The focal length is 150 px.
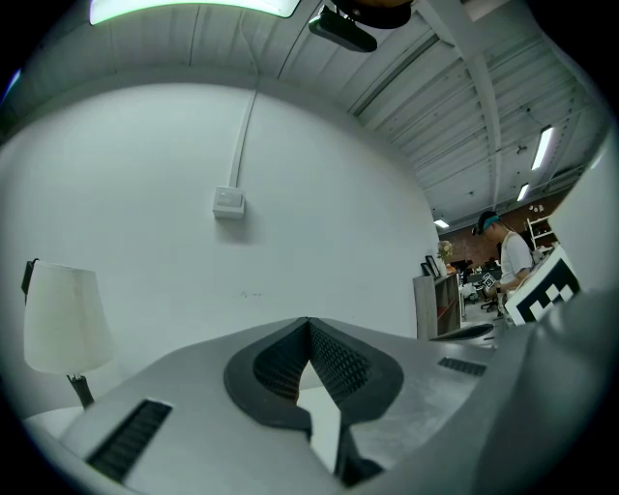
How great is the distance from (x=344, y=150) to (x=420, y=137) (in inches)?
60.21

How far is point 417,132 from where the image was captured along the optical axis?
1.261m

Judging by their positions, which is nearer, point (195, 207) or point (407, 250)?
point (195, 207)

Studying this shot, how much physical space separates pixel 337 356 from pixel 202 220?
45.1 centimetres

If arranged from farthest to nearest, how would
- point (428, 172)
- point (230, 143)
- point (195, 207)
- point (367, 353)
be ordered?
point (428, 172) > point (230, 143) > point (195, 207) > point (367, 353)

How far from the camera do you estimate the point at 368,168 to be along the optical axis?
86.6 cm

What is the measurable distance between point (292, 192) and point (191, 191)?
33.9cm

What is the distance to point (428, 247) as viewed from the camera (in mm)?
1071

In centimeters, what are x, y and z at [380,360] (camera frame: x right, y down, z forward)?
(3.0, 4.7, 4.8)

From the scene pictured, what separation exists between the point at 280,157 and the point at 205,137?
30.9 centimetres

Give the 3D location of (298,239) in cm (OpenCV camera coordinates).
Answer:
(-3.5, -2.6, 49.2)

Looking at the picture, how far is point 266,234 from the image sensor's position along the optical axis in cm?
44.3

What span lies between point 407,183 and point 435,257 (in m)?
0.757

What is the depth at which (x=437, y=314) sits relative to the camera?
0.679 metres

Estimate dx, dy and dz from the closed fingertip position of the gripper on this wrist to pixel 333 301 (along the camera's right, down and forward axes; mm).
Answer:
(79, 140, 387)

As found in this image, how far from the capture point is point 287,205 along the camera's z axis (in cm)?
50.3

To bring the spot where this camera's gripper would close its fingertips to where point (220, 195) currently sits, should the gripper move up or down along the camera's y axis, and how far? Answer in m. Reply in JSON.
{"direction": "up", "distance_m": 0.196}

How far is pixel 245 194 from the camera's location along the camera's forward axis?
1.310 ft

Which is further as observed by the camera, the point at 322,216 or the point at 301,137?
the point at 301,137

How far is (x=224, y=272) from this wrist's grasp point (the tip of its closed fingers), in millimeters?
345

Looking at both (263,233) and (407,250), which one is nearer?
(263,233)

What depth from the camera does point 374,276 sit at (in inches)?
24.87

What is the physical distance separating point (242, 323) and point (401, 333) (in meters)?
0.790

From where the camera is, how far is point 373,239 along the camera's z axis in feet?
2.263

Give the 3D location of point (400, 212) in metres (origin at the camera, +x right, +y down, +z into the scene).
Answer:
(0.659, -0.249, 0.929)

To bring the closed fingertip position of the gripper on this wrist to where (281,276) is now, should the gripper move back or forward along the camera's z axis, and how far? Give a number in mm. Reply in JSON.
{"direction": "forward", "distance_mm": 326}

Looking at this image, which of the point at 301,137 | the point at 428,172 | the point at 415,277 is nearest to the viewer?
the point at 301,137
